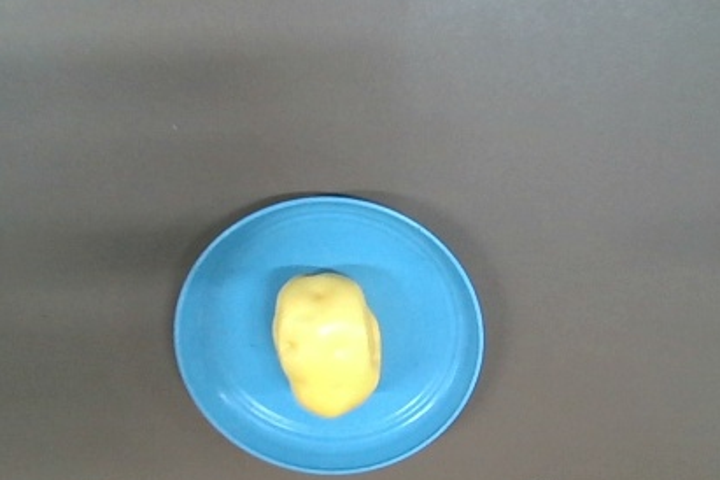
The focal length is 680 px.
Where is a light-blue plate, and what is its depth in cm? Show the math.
Location: (419, 293)
Opposite edges: (225, 232), (432, 438)
Size in the image = √((432 - 225)² + (438 - 232)²) = 292 px
True size ≈ 19.1 cm
Depth = focal length × true size / size in the image = 680 × 19.1 / 292 = 44.5 cm
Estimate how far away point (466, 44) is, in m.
0.390
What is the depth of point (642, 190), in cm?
41.6
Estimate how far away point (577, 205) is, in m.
0.420
